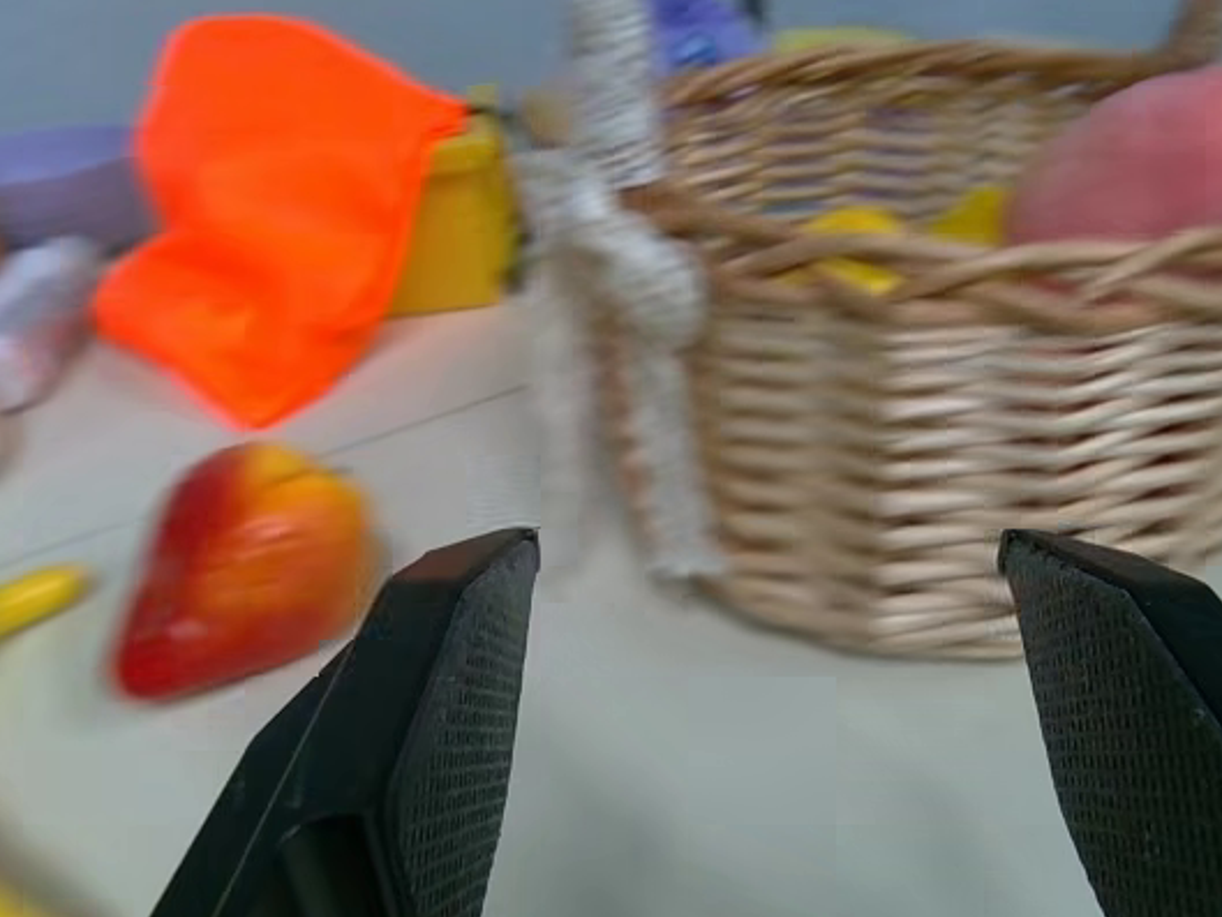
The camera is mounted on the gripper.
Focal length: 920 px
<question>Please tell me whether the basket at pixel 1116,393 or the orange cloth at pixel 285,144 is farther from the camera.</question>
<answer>the orange cloth</answer>
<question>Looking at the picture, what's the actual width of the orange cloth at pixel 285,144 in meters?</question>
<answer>0.111 m</answer>
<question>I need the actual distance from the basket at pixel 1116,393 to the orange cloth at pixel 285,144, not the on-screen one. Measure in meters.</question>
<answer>0.325 m</answer>
